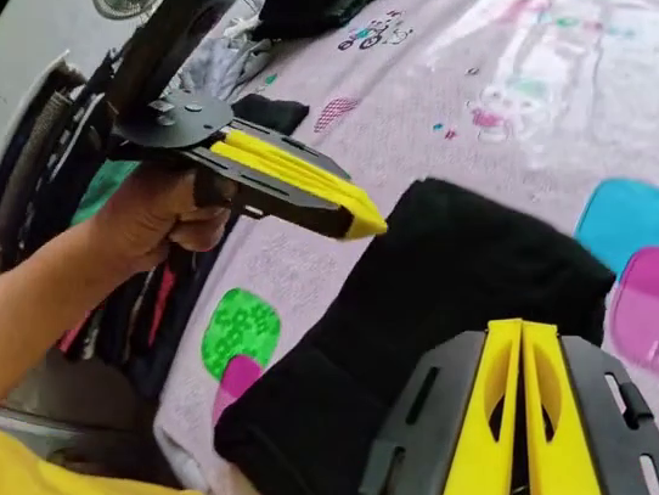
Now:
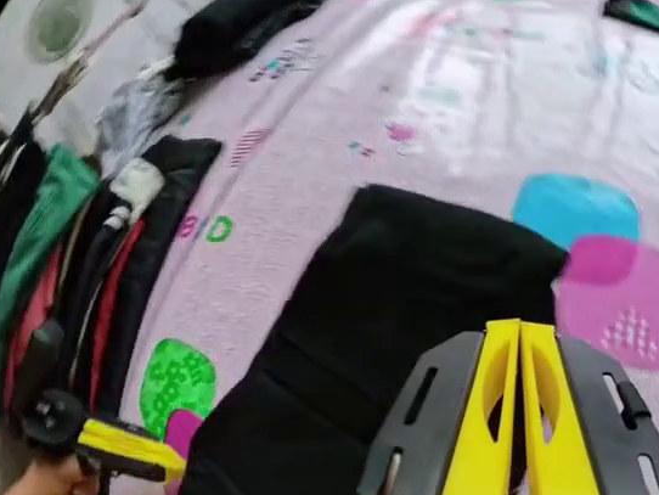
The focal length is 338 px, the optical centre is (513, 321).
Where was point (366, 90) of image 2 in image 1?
[454, 71]
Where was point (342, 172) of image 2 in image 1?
[423, 151]
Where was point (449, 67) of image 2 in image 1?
[537, 57]
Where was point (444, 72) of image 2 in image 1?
[532, 61]
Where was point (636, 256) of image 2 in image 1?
out of view
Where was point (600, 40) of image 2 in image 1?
out of view
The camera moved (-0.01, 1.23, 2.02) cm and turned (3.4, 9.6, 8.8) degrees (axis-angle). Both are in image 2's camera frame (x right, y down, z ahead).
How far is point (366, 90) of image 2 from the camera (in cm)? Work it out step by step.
Match in image 1: (454, 71)
Lens distortion: too large to triangulate
Estimated depth ≈ 43.9 cm
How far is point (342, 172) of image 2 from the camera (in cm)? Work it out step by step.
Match in image 1: (423, 151)
Lens distortion: too large to triangulate
Estimated depth ≈ 38.0 cm
